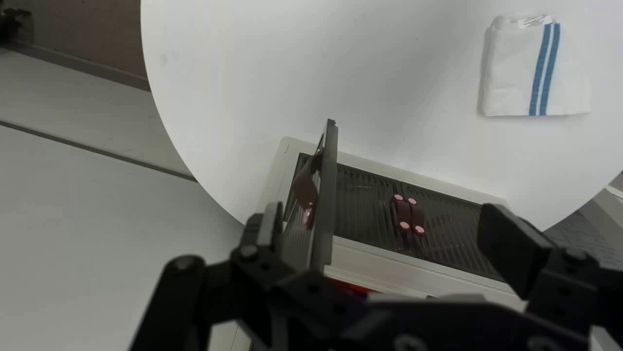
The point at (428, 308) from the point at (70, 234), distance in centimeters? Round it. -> Approximately 90 cm.
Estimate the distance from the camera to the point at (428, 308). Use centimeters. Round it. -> It's about 9 cm away.
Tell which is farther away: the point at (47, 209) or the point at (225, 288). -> Farther: the point at (47, 209)
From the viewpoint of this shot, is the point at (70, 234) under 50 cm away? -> no
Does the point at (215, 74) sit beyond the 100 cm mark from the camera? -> no
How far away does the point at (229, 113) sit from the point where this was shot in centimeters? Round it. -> The point at (229, 113) sits about 70 cm away.
